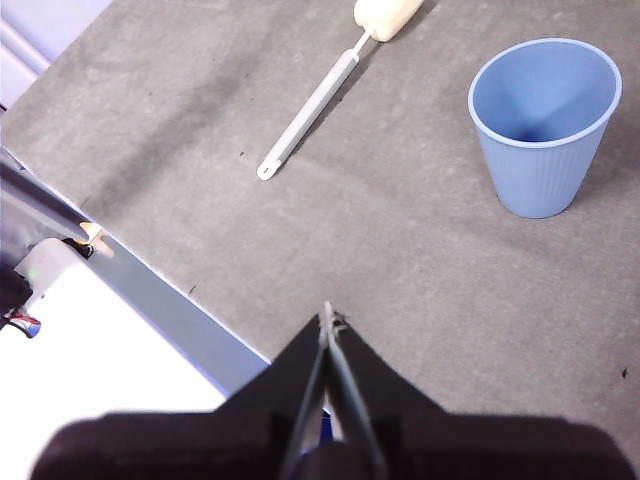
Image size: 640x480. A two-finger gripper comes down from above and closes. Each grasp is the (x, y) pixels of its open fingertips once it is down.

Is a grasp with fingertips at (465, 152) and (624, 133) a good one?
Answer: Yes

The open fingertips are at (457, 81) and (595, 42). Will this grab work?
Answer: No

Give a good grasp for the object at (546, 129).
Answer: [[466, 126], [622, 119]]

